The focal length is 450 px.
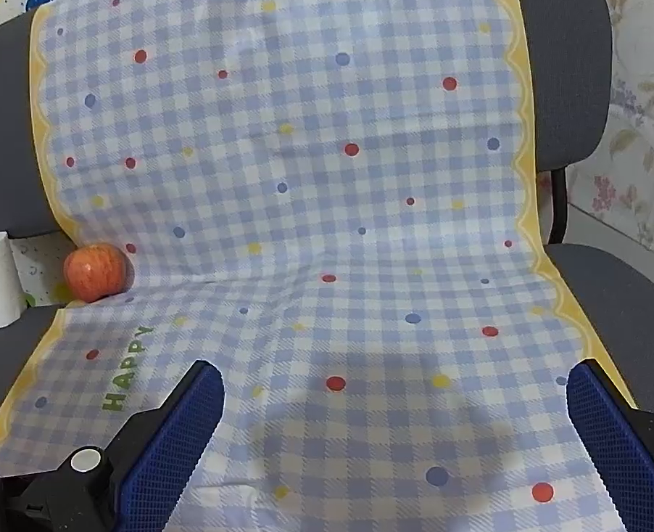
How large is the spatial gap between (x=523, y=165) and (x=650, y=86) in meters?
0.23

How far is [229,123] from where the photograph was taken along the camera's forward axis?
455mm

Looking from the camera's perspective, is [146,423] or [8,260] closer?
[146,423]

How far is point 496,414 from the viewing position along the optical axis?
0.31m

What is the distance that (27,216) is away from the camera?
1.552 feet

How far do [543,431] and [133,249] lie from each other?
49.3 centimetres

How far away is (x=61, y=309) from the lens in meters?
0.48

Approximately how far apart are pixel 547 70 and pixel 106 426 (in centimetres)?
56.8

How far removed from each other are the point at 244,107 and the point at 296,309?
21.8cm

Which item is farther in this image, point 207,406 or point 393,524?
point 393,524

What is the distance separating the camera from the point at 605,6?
1.282ft

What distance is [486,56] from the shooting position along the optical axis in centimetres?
42.6

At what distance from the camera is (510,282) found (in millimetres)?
442

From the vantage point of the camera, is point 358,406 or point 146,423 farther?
point 358,406

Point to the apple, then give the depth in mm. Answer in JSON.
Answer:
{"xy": [96, 271], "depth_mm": 480}

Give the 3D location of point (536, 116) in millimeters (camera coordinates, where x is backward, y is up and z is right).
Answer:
(-446, 169, 233)

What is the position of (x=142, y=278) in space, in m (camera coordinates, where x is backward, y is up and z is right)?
(-0.545, -0.018, -0.240)

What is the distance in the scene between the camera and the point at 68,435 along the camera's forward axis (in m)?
0.33
